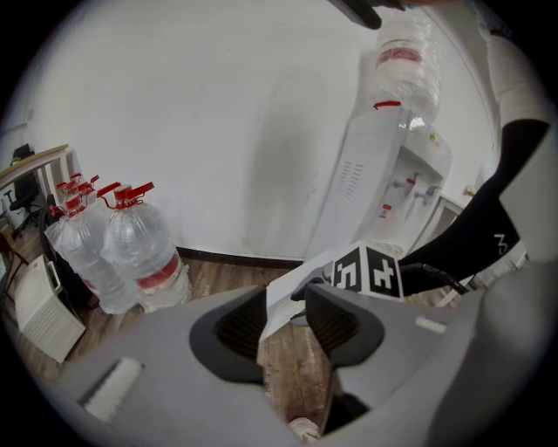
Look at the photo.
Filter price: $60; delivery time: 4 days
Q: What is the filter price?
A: $60
Q: Range to the dispenser at [374, 192]? I need it in centimeters. A rough figure will do.
A: 28cm, roughly.
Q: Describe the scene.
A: A wide, round view shows an indoor room with a plain white wall and a wood-look floor. Large plastic-wrapped water bottles stand on the left, and a white water dispenser with a bottle on top stands on the right. Grey and black gripper parts fill the foreground.
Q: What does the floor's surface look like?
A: The floor has a brown wood-grain pattern.
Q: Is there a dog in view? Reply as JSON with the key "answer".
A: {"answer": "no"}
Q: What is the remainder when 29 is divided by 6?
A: The remainder is 5.
